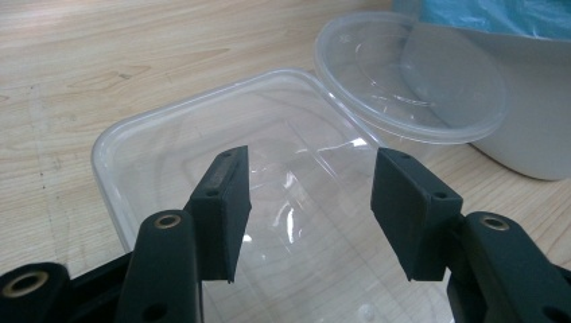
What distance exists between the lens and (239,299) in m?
0.152

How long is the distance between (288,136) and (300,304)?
115 millimetres

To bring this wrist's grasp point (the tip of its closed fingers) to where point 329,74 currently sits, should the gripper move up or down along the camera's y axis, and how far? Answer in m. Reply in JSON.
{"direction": "up", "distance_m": 0.056}

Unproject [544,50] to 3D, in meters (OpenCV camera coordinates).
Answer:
(0.150, -0.065, 0.168)

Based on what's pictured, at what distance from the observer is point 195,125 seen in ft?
0.710

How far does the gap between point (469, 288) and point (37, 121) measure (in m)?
0.261

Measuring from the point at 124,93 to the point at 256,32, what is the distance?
0.465 feet

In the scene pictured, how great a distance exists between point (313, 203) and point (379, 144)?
0.073 meters

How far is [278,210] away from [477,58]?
0.556 feet

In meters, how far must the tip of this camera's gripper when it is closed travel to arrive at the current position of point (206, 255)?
0.050

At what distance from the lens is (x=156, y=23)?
0.287 metres

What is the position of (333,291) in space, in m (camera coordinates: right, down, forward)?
(0.026, 0.071, 0.159)

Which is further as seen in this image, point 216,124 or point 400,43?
point 400,43

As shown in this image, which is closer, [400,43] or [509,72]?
[509,72]

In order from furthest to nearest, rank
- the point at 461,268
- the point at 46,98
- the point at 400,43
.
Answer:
1. the point at 400,43
2. the point at 46,98
3. the point at 461,268

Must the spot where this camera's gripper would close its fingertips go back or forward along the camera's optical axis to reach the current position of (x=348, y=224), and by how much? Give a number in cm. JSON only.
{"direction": "forward", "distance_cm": 7.0}

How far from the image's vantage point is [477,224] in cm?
6.8

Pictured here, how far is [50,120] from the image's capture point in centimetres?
20.4

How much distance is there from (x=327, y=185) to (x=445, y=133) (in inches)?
3.12

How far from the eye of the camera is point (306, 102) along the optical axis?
24.2 cm

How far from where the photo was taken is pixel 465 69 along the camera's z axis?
20.6 centimetres

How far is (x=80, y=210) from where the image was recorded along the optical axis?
170 millimetres

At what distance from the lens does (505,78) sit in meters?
0.192

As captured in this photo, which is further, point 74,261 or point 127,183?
point 127,183

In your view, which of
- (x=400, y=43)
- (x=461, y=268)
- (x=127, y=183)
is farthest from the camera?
(x=400, y=43)

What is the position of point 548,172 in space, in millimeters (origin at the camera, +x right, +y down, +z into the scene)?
(194, 8, 214)

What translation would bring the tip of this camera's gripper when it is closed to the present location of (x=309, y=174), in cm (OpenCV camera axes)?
(0.7, 0.1, 8.9)
